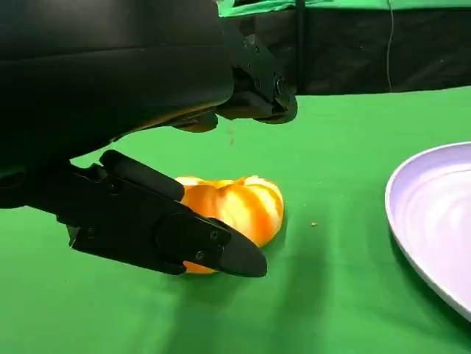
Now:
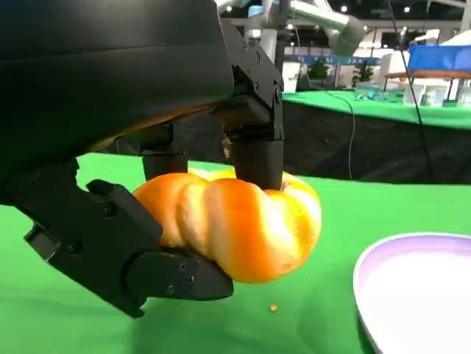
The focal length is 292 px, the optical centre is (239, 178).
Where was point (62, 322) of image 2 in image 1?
hidden
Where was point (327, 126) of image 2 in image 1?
[361, 30]
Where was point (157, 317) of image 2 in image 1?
hidden
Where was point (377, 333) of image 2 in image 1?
[407, 240]
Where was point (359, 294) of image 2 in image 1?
[390, 209]
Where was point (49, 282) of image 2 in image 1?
hidden
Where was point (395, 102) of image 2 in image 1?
out of view
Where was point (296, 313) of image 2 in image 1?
[333, 229]
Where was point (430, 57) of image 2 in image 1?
out of view
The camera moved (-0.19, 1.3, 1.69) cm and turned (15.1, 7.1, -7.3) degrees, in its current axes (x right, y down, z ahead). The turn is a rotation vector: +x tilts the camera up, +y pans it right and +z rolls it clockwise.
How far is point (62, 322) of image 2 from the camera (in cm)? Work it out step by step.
In image 1: hidden, so can't triangulate
Depth by eye ≈ 18.2 cm
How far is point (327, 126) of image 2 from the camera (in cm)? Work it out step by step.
In image 1: (361, 30)
Lens distortion: small
Corrected for the turn = (361, 30) rotated by (-15.1, -7.1, 7.3) degrees = (323, 133)
Disparity in y = 133 - 126 = 7 px, too small to triangulate
Depth by eye ≈ 83.0 cm
